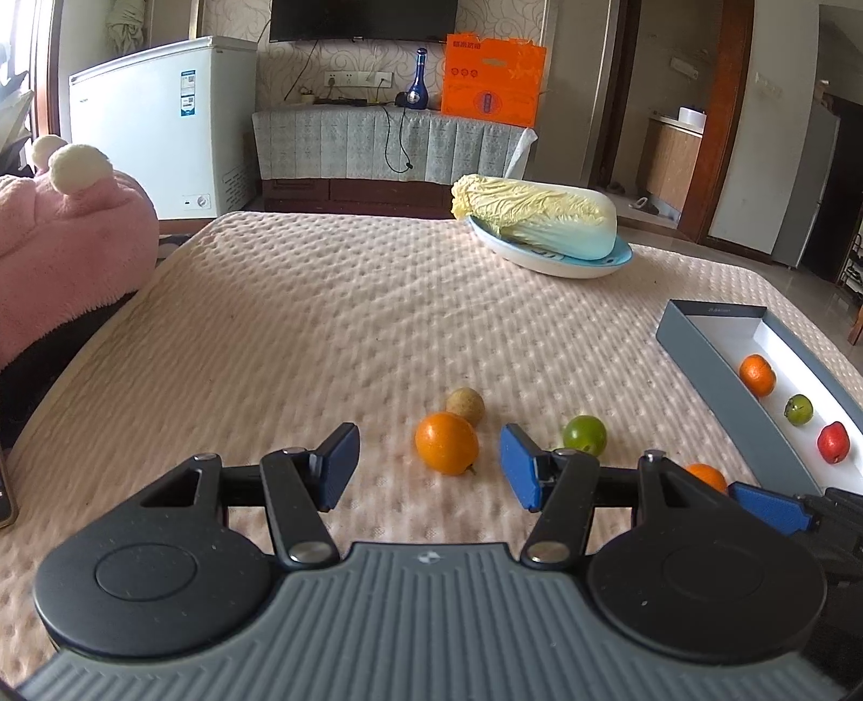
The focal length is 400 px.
Of the green fruit at (586, 434) and the quilted cloth at (301, 139), the one nearer the lens is the green fruit.
The width across the orange at (445, 439) works out to 34 millimeters.
